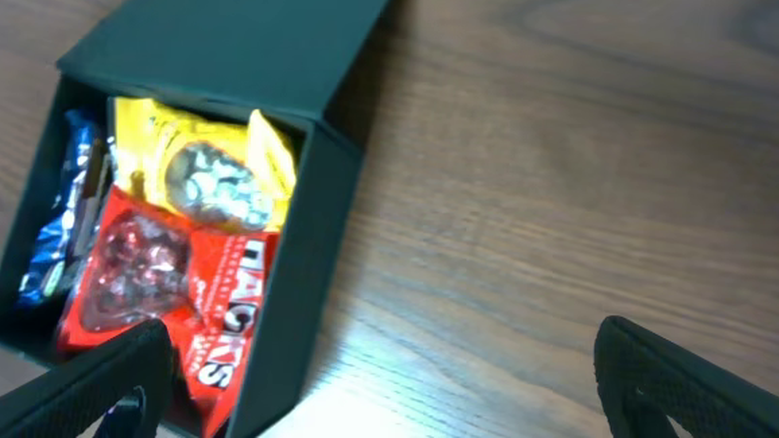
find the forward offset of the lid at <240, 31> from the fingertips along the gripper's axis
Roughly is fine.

Approx. 9 inches.

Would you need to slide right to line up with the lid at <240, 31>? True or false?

False.

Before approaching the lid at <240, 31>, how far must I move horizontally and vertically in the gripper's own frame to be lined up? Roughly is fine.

4 inches left, then 2 inches up.

